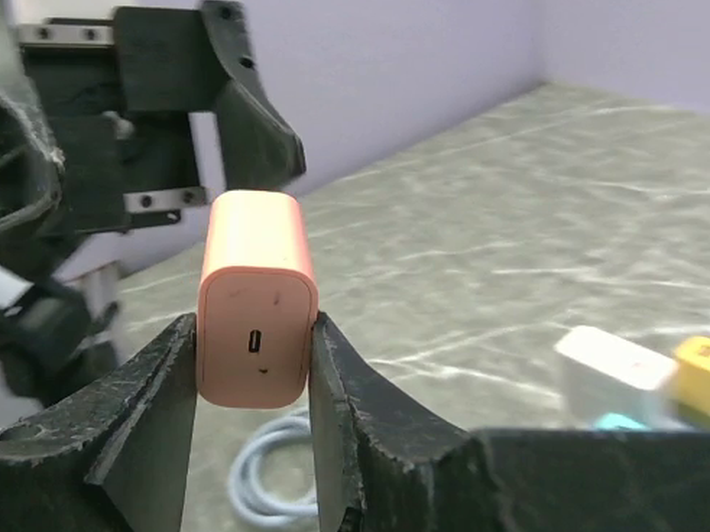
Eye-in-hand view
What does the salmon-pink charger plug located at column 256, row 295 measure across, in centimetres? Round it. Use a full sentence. Side to side, the width of the salmon-pink charger plug located at column 256, row 295 is about 3 centimetres.
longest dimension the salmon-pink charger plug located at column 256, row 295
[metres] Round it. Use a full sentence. Measured end to end, the salmon-pink charger plug located at column 256, row 295 is approximately 0.06 metres.
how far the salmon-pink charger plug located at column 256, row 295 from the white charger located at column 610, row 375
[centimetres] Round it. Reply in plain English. Straight-line distance, the salmon-pink charger plug located at column 256, row 295 to the white charger located at column 610, row 375: 27 centimetres.
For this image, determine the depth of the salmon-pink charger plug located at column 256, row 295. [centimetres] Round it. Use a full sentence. The depth of the salmon-pink charger plug located at column 256, row 295 is 13 centimetres.
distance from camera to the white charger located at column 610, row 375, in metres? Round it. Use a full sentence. Looking through the camera, the white charger located at column 610, row 375 is about 0.31 metres away.
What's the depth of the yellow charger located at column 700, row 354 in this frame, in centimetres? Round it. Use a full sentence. The camera is separated from the yellow charger located at column 700, row 354 by 32 centimetres.
